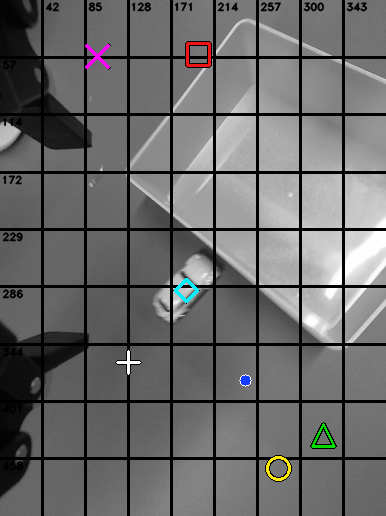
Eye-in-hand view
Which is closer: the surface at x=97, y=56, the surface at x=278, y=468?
surface at x=278, y=468

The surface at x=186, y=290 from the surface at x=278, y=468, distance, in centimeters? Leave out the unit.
24.7

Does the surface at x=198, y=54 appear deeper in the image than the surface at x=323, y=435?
yes

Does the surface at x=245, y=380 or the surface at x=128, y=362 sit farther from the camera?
surface at x=128, y=362

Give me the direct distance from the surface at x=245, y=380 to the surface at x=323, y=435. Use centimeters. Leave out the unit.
10.8

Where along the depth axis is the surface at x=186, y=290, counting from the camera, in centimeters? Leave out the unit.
42.0

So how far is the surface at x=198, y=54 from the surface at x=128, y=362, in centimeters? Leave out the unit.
50.2

